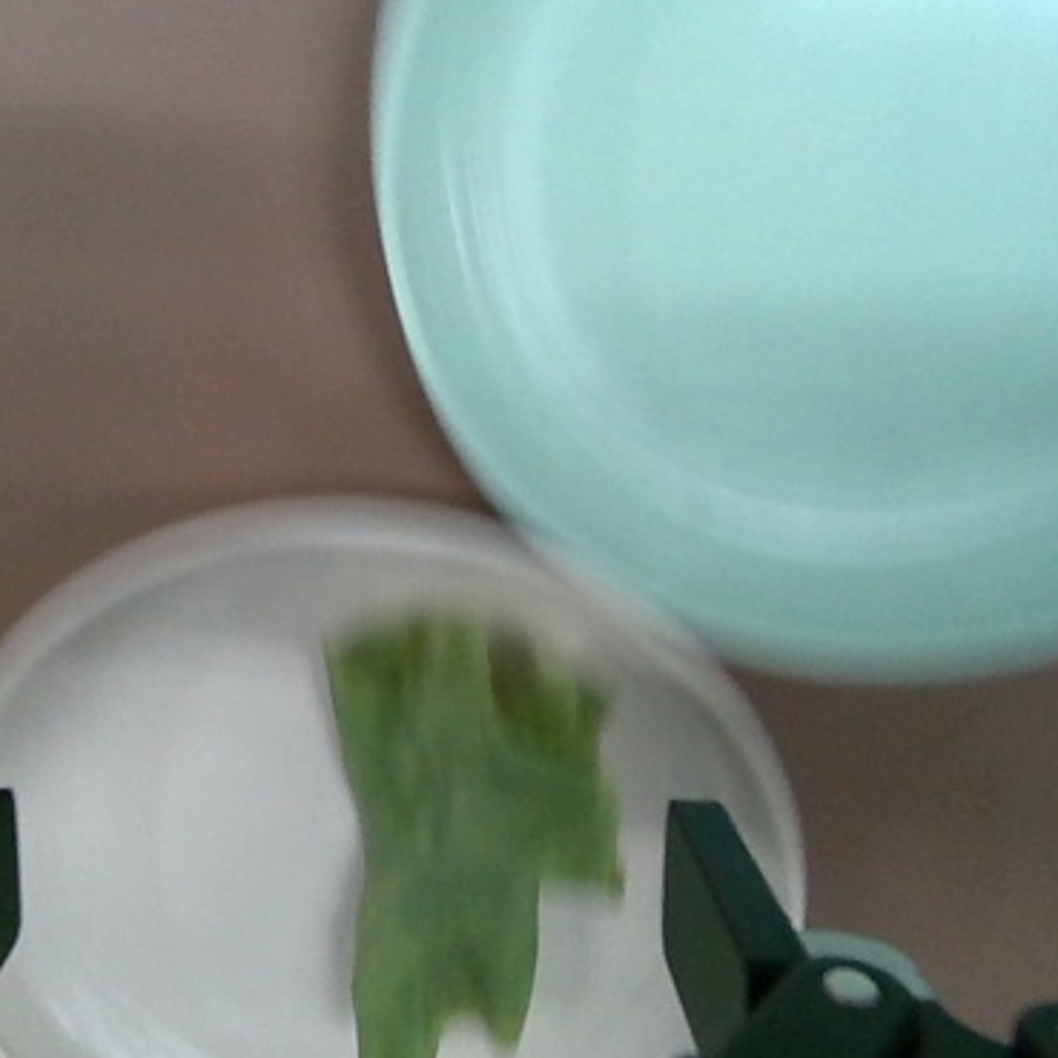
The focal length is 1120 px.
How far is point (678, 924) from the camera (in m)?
0.143
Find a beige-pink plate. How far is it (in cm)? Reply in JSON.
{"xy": [150, 884], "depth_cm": 27.5}
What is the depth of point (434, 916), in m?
0.266
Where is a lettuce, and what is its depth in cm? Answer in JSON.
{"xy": [468, 835], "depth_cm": 25.8}
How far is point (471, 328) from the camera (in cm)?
20.7
